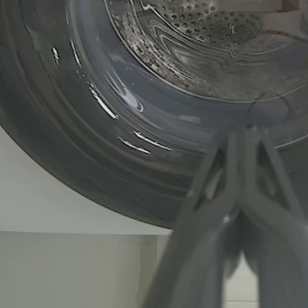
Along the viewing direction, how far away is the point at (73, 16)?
46.2 cm

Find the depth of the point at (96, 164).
51.7 cm

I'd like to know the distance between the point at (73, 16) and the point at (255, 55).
19.0 cm

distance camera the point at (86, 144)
50.8 cm

